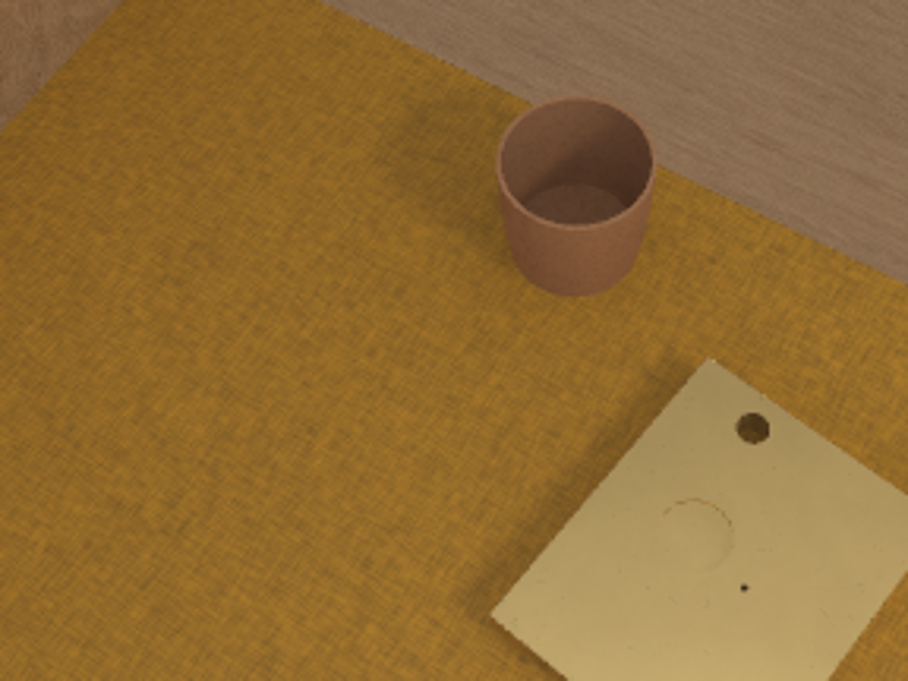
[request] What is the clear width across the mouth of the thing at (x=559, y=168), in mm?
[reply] 93 mm.
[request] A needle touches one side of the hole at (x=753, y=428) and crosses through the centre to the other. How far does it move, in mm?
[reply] 21 mm.
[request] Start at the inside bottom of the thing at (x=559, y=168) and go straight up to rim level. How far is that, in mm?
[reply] 89 mm.
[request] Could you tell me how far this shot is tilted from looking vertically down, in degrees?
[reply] 27°.
